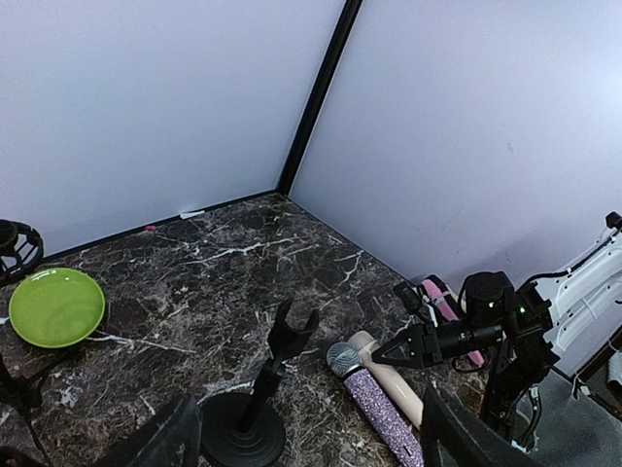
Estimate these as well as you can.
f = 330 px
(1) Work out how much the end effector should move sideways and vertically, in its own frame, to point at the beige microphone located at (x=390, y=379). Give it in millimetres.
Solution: Move the gripper 127 millimetres right and 296 millimetres down.
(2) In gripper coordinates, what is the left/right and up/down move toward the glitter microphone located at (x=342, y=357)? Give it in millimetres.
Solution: Go 54 millimetres right and 264 millimetres down.
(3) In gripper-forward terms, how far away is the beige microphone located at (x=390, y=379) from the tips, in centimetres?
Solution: 26.7 centimetres or so.
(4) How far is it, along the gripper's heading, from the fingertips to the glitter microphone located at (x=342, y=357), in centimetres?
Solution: Close to 28.9 centimetres.
